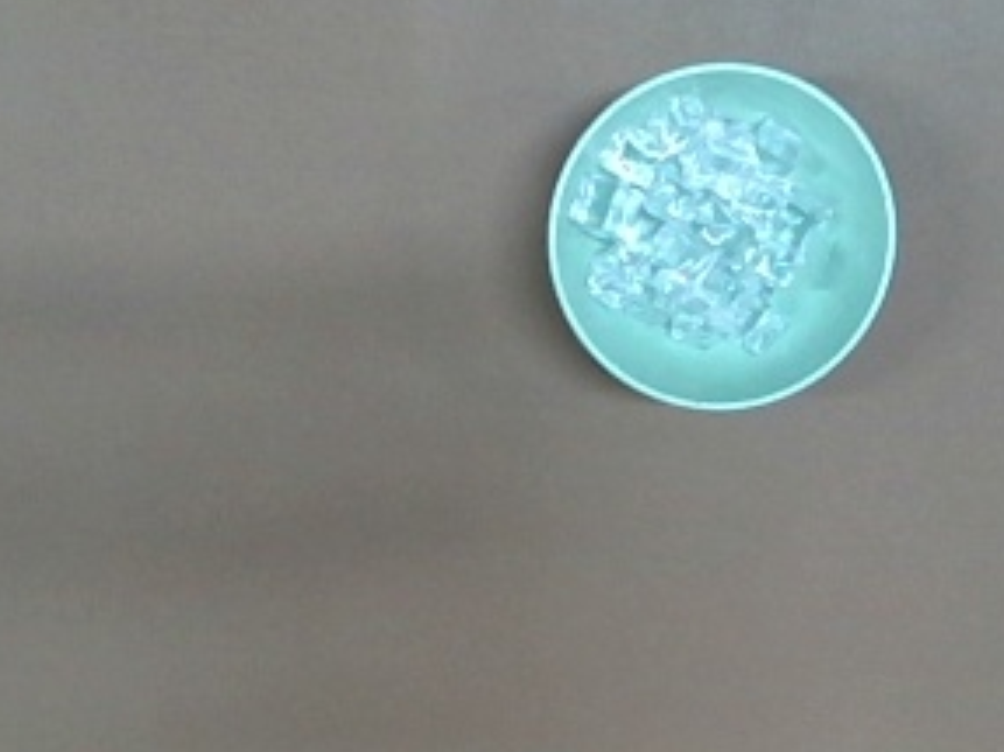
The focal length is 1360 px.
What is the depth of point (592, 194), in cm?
54.2
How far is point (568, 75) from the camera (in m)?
0.561
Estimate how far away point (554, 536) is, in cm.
61.1
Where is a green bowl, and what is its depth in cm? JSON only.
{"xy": [858, 302], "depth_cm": 53.7}
